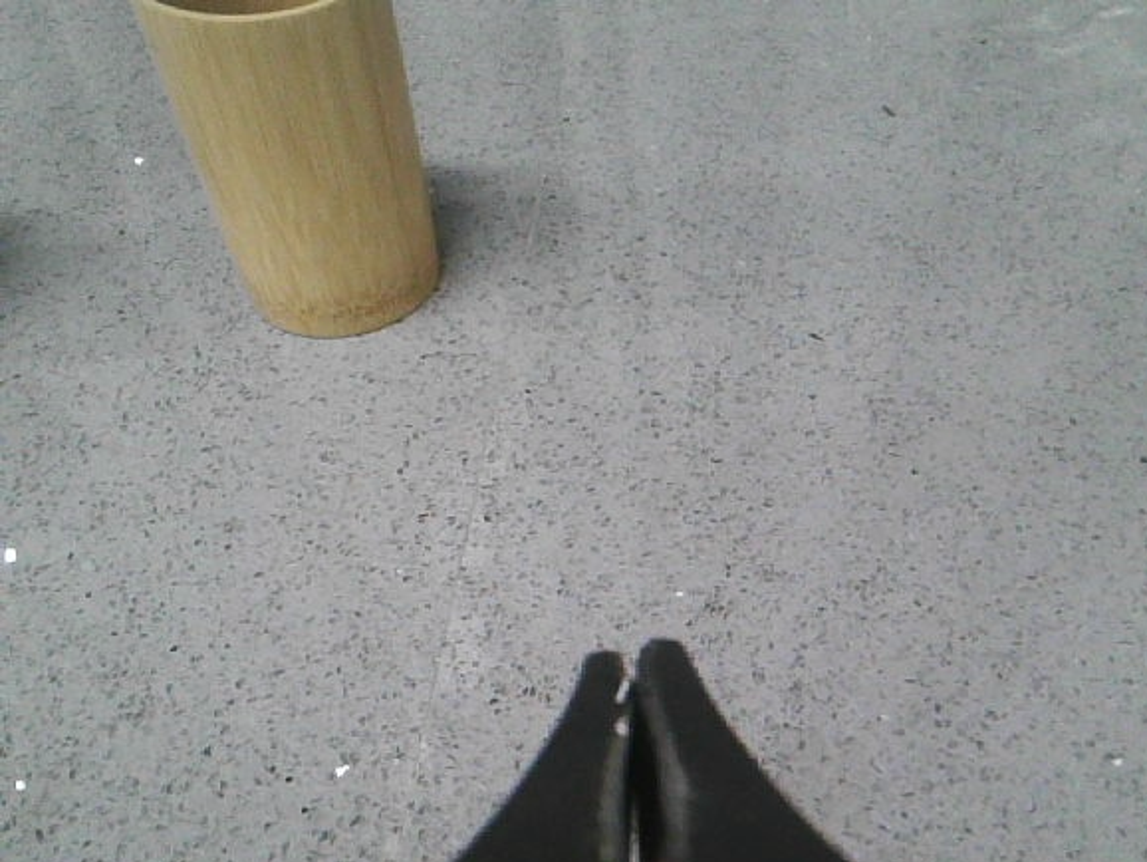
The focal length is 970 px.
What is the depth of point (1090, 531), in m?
0.32
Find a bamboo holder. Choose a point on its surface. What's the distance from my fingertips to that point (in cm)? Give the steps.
Where the fingertips would meet: pixel (647, 719), depth ≈ 11.7 cm
Bamboo holder: pixel (288, 94), depth ≈ 30.4 cm
Forward = object depth - fingertip depth = 30.4 - 11.7 = 18.7 cm
Right of the fingertips ≈ -11.0 cm
Down from the fingertips ≈ -14.4 cm
Total distance = sqrt(forward^2 + right^2 + down^2) = sqrt(18.7^2 + (-11.0)^2 + (-14.4)^2) = 26.0 cm
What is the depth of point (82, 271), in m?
0.41
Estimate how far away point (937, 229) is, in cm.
42.9
